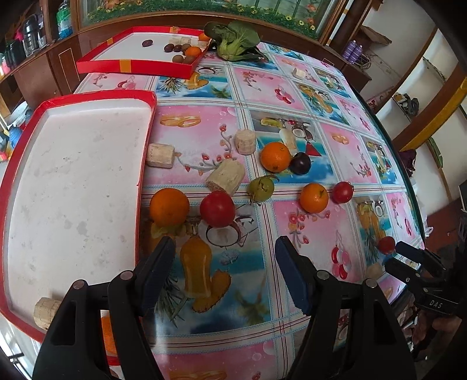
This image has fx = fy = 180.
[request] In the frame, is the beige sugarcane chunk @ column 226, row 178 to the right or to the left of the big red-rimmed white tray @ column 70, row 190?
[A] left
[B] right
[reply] B
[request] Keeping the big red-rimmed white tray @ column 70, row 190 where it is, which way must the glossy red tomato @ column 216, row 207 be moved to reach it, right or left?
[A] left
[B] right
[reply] A
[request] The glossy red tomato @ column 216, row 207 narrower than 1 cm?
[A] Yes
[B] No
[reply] B
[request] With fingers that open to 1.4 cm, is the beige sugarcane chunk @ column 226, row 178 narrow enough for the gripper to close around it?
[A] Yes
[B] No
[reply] B
